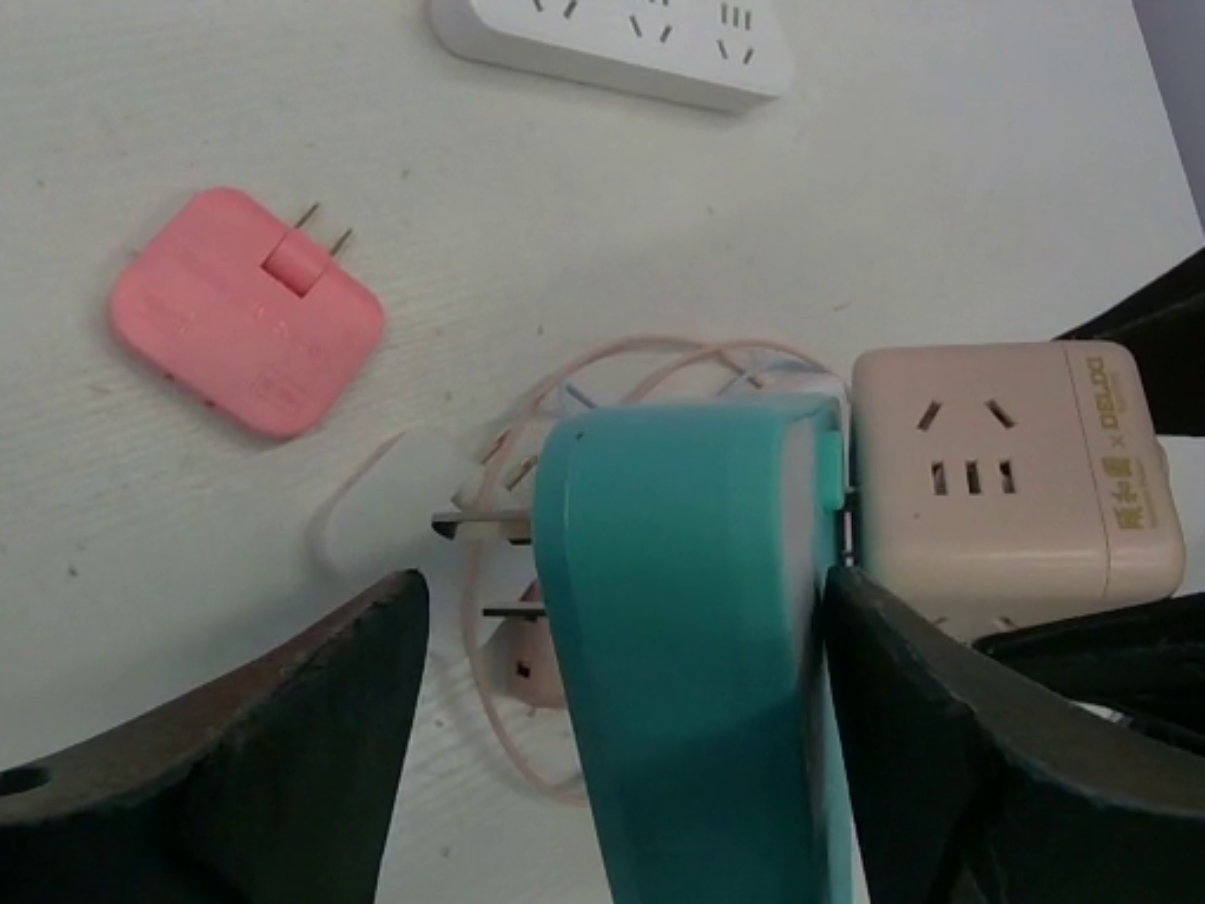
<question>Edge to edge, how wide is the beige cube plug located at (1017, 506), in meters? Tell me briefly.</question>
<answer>The beige cube plug located at (1017, 506) measures 0.058 meters across.</answer>
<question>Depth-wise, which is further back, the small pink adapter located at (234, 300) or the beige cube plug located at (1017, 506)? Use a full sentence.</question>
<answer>Of the small pink adapter located at (234, 300) and the beige cube plug located at (1017, 506), the more distant from the viewpoint is the small pink adapter.</answer>
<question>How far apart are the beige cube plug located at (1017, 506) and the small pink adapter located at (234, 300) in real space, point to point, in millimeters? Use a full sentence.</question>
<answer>The estimated distance from the small pink adapter located at (234, 300) to the beige cube plug located at (1017, 506) is 214 millimeters.</answer>
